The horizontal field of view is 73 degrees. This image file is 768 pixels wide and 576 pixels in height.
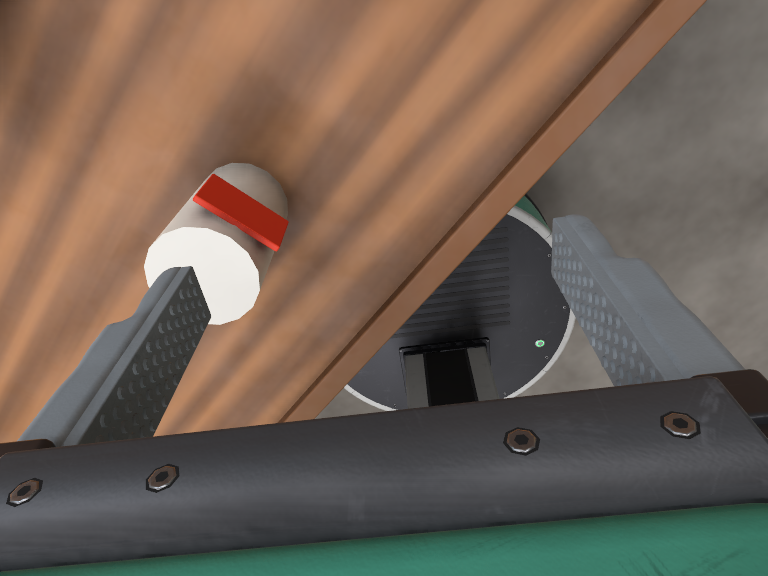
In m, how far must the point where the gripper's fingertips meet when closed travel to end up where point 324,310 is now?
0.246

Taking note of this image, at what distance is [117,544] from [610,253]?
0.396 feet

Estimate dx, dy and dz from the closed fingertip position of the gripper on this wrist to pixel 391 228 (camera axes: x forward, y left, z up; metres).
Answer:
(0.205, -0.009, 0.036)

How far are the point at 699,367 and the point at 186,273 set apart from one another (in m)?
0.135

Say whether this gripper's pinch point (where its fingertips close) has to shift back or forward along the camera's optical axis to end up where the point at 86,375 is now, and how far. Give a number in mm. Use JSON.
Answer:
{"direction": "back", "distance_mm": 45}

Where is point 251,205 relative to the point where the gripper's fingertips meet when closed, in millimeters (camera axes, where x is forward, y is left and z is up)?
(128, 71, 40)

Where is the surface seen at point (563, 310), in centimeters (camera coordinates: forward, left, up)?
(109.5, -37.7, -4.7)

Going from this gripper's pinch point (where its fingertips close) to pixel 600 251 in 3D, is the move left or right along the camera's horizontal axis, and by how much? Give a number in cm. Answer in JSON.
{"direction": "right", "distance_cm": 5.9}

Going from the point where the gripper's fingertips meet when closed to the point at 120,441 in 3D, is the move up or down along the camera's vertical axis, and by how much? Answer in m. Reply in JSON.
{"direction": "down", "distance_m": 0.030}

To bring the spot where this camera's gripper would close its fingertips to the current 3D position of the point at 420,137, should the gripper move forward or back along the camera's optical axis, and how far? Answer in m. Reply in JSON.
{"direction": "forward", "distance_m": 0.171}

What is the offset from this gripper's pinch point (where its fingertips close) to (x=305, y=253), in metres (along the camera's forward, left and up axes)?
(0.215, 0.054, 0.019)

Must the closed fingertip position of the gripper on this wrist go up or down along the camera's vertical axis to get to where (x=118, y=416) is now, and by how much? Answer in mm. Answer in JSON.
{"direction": "down", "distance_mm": 34}

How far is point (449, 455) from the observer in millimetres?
70

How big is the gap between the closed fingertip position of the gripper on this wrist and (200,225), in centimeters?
13.3

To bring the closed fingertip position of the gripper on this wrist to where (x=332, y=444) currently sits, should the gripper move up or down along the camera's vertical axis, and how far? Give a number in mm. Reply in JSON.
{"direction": "down", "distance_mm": 28}

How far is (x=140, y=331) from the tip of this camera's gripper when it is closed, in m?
0.069

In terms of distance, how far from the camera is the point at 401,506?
64mm

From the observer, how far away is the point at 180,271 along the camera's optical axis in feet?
0.526

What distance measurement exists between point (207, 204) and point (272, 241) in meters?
0.038

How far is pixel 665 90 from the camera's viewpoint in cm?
112.4
